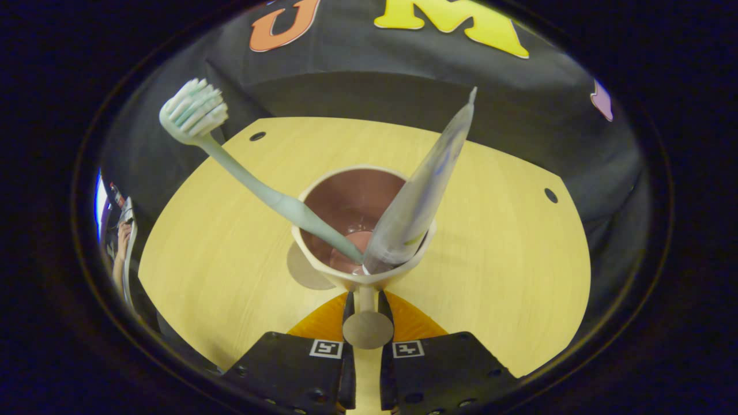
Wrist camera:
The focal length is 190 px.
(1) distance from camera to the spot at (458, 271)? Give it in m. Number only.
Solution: 0.194
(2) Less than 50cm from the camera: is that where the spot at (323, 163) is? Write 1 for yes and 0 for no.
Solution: 1
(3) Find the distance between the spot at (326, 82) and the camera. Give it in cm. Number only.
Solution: 32.8
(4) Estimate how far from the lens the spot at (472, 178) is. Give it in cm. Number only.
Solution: 29.5
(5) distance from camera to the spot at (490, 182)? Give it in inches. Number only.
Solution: 11.5
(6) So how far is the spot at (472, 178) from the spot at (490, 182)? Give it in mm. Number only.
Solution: 41
